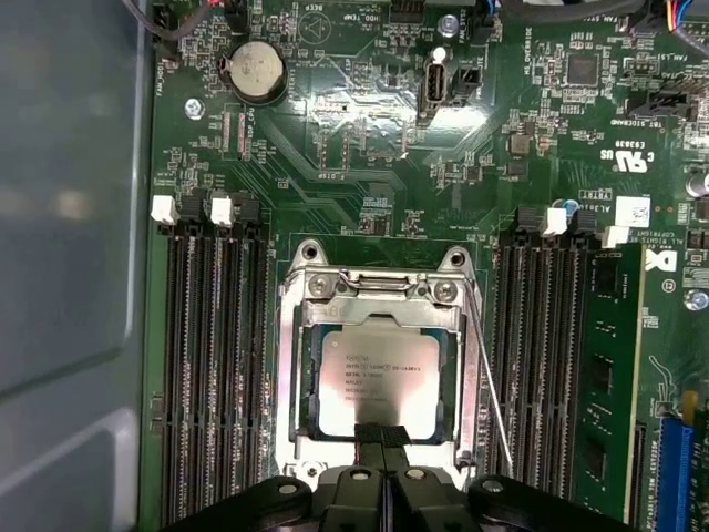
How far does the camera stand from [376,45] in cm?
16.5

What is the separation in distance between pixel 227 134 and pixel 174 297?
65 millimetres

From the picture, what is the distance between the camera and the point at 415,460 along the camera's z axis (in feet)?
0.518

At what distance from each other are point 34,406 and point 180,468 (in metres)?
0.068

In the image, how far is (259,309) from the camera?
166 mm

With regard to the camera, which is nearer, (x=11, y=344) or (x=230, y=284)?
(x=11, y=344)

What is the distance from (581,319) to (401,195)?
8.1 centimetres

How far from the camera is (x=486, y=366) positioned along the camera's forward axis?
0.165 meters

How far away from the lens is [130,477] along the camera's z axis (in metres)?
0.168

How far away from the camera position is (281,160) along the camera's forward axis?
0.545ft

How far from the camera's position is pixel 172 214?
0.495 feet

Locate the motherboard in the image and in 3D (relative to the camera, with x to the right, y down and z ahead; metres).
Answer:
(366,123), at (0.004, -0.056, 0.166)

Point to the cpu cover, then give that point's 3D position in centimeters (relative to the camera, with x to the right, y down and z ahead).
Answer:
(294,378), at (-2.3, 4.1, 16.6)

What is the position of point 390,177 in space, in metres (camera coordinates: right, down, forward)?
(0.014, -0.035, 0.166)

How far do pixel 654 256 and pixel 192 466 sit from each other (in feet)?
0.641

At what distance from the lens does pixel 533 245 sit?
6.28 inches

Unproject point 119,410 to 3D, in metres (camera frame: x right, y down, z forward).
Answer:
(-0.085, 0.050, 0.158)

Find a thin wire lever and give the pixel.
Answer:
(487,378)

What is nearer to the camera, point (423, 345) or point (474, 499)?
point (474, 499)
